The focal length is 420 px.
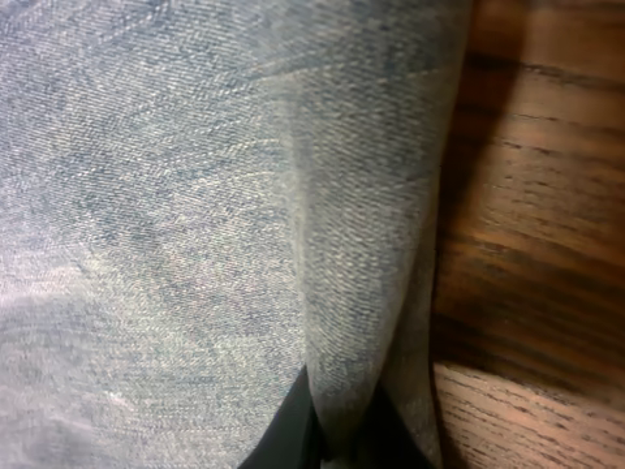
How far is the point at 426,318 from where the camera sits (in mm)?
96

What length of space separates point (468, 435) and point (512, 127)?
0.073 m

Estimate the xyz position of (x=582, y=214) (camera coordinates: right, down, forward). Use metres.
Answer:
(0.048, -0.004, 0.072)

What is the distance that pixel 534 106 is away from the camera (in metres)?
0.070

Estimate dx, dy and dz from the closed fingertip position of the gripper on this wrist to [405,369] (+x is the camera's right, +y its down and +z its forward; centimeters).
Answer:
(1.6, -0.3, 0.2)

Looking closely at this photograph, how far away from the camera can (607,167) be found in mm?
68

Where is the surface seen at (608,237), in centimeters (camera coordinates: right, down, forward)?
(5.2, 0.1, 7.1)

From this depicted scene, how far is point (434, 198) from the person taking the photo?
8.5cm

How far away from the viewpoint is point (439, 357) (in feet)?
0.320

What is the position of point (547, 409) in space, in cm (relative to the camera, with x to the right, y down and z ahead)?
(5.0, 3.8, 8.7)

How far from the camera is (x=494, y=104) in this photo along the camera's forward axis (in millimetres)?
74

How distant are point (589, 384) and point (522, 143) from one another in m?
0.050

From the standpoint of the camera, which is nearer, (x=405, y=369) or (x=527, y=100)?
(x=527, y=100)

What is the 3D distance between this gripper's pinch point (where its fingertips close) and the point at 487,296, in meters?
0.039

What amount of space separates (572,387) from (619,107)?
0.181ft

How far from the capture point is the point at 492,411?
0.310 ft

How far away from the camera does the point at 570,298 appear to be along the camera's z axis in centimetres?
7.8

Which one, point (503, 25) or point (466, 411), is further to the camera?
point (466, 411)

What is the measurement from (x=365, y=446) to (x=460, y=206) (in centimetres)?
4.9

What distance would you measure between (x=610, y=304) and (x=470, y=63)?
0.051 meters

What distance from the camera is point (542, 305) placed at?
8.1 centimetres

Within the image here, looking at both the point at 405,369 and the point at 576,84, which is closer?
the point at 576,84
